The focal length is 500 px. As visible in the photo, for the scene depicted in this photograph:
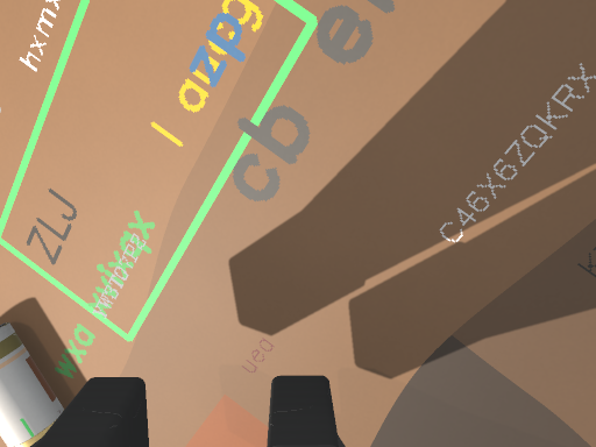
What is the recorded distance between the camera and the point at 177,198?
0.340 ft

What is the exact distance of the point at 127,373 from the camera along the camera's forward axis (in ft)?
0.401

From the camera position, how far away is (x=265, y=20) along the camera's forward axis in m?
0.088

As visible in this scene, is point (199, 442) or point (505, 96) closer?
point (505, 96)

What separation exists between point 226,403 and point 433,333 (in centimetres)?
5.1

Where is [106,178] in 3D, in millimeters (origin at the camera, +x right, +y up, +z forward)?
(-41, 10, 107)

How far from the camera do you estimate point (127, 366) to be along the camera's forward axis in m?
0.122

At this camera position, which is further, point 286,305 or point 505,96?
point 286,305

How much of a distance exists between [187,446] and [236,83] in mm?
88

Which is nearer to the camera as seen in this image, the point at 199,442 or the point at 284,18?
the point at 284,18

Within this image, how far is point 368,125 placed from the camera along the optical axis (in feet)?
0.289

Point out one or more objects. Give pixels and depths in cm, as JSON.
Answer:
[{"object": "battery", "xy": [23, 394], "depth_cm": 12.1}]

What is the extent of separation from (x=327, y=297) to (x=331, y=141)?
0.102 ft

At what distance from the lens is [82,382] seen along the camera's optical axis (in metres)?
0.128

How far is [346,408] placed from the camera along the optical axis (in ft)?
0.352

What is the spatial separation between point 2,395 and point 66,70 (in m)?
0.077

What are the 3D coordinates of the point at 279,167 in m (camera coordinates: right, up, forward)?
(-0.003, 0.011, 0.095)

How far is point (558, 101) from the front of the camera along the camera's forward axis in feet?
0.259
